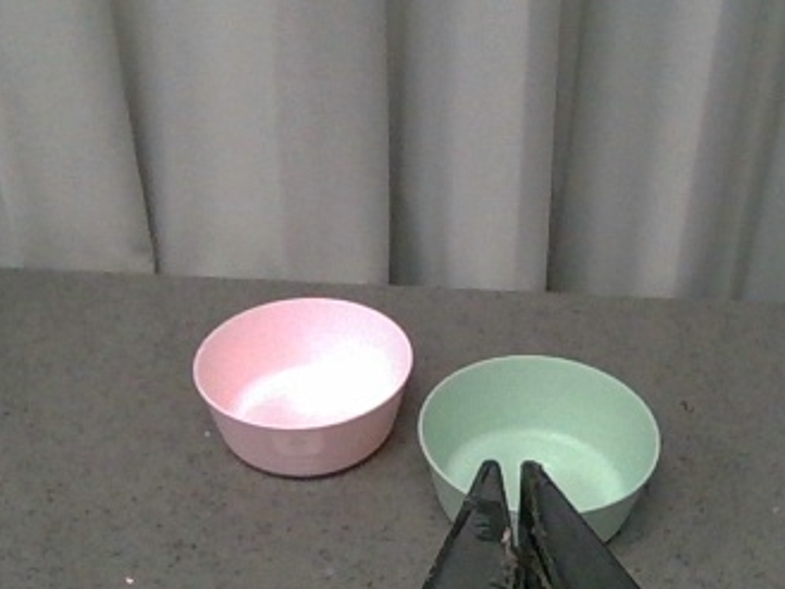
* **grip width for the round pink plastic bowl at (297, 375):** 4.4 inches
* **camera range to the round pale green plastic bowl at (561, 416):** 20.5 inches
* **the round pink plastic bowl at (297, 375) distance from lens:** 22.7 inches
